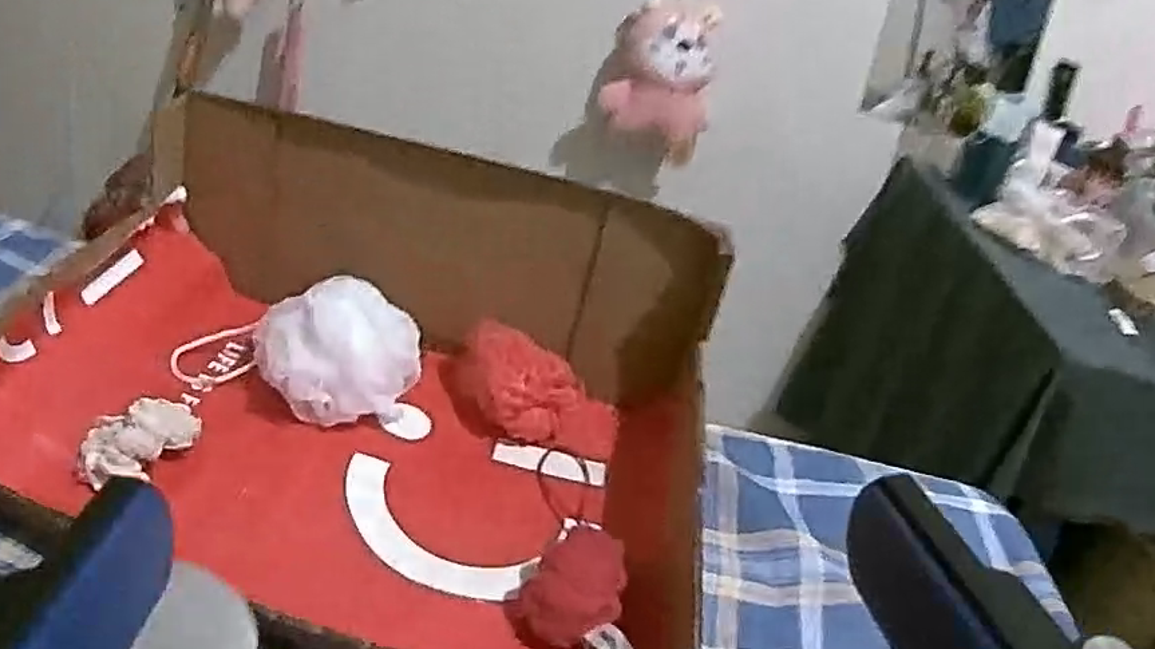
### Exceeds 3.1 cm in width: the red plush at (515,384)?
yep

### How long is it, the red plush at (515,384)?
approx. 11.1 cm

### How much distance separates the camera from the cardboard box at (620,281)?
approx. 49.4 cm

